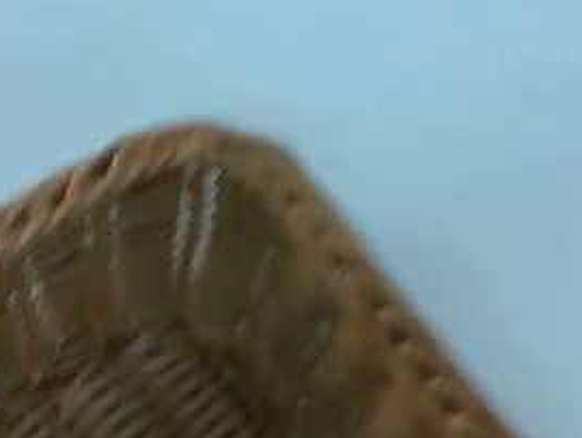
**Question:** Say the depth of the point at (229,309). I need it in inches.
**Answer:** 14.7

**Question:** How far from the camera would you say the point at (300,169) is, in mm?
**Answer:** 349

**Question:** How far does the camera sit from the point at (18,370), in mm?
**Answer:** 360

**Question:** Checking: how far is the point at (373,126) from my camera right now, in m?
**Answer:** 0.435

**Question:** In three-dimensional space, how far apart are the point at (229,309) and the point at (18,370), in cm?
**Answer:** 6.2

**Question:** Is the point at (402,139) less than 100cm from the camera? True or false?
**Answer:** true

